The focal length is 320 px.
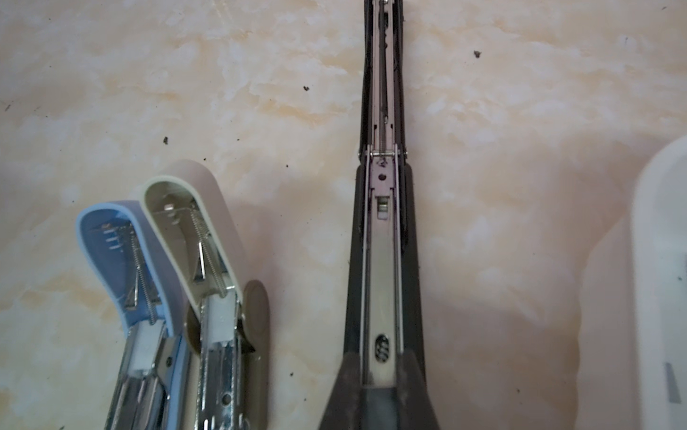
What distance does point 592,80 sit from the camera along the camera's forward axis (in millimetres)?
185

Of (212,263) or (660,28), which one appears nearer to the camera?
(212,263)

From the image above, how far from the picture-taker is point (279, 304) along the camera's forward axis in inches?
6.47

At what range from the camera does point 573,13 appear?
8.34 inches

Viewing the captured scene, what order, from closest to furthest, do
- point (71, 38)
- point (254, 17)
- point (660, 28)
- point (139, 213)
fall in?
1. point (139, 213)
2. point (660, 28)
3. point (254, 17)
4. point (71, 38)

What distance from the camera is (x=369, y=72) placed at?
0.184 m

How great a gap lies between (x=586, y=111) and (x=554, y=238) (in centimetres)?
8.7

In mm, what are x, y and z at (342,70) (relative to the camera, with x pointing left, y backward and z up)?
(0, -226, 99)

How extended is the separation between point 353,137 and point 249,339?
0.391 feet

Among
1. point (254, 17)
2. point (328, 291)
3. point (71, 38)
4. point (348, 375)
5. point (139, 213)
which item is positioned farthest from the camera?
point (71, 38)

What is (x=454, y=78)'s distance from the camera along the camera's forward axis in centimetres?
20.5

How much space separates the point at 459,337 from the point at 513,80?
15.7 centimetres

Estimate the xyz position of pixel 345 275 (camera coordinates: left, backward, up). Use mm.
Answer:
(-2, -164, -28)

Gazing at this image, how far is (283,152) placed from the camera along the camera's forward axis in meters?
0.203

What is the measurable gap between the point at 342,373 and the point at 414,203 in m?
0.098

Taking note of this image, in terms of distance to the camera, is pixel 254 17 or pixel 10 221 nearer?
pixel 10 221

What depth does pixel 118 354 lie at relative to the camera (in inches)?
6.68

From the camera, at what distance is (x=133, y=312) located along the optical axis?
6.07 inches

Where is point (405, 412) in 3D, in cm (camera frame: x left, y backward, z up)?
(-1.4, -7.2, -4.0)

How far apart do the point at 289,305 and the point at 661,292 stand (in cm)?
17.1

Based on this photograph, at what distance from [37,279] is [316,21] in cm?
23.8

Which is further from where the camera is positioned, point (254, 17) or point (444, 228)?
point (254, 17)

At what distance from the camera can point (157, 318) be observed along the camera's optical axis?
0.155 meters
